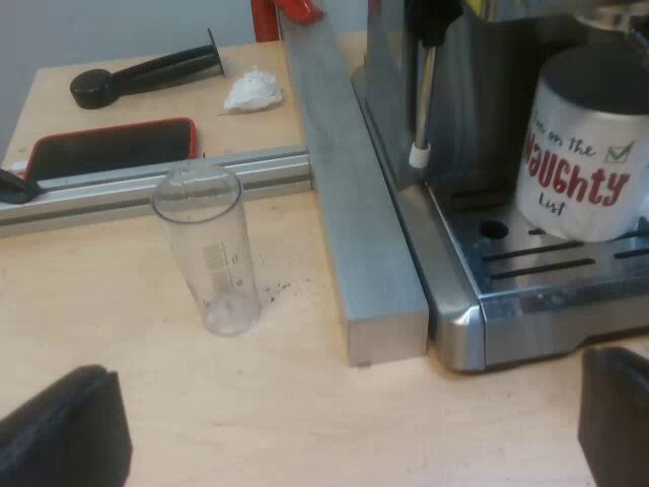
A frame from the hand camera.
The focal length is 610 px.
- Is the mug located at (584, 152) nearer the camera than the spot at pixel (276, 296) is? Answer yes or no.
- yes
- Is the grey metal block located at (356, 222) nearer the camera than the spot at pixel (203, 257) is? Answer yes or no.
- no
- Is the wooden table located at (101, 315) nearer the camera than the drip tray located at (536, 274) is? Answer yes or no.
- no
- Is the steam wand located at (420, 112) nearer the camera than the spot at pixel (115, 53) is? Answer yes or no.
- yes
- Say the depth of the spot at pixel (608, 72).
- approx. 13.7 inches
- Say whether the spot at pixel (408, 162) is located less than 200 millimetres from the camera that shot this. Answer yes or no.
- no
